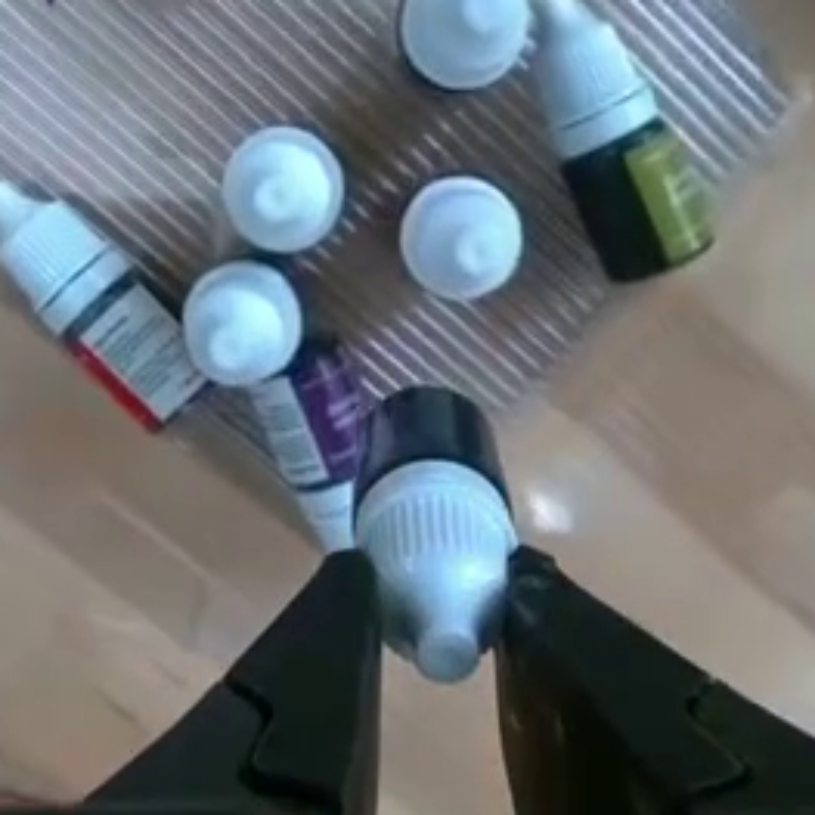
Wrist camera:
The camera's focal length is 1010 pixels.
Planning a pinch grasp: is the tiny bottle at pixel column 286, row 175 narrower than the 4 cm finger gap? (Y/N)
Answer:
Y
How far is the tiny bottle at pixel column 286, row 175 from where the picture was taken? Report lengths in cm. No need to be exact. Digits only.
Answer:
14
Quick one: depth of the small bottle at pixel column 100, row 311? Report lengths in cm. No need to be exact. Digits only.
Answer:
17
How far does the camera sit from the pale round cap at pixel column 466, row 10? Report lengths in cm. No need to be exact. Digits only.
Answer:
14
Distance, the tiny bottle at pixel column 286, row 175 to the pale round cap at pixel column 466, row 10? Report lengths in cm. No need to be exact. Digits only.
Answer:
3
